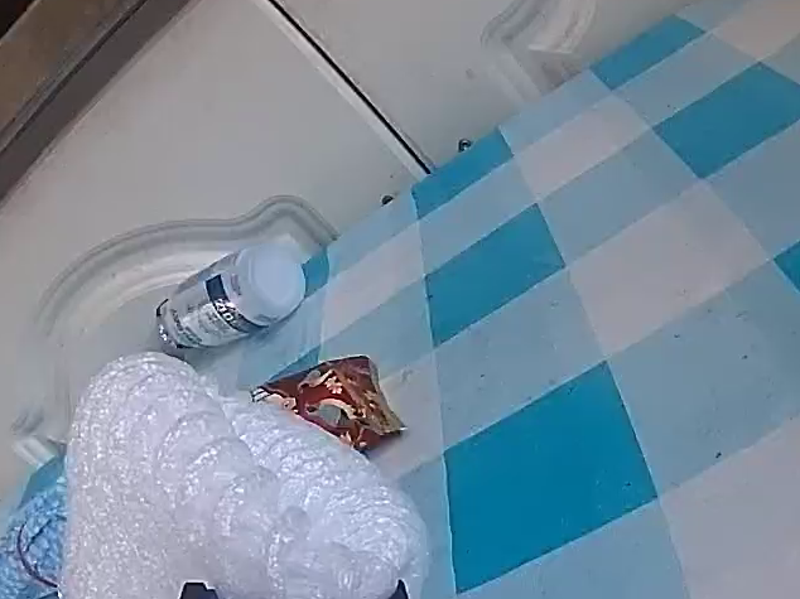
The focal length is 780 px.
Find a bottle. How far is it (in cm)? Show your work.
Location: (252, 285)
Opposite edges: (213, 262), (247, 334)
Size in the image = sqrt((247 - 213)^2 + (334 - 262)^2) = 80 px
Physical size: about 4.0 cm
Depth = focal length * physical size / size in the image = 780 * 4.0 / 80 = 39.0 cm
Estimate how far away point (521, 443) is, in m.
0.212
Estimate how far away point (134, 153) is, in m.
0.409
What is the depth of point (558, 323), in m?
0.236
